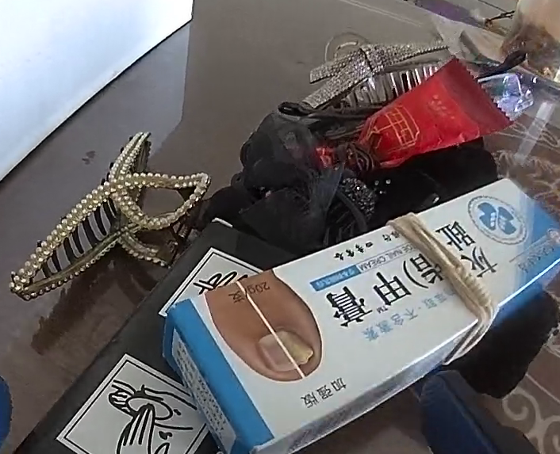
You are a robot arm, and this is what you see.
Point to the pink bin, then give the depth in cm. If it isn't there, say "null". null
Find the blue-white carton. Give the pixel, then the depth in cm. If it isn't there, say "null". (368, 318), 12.4 cm
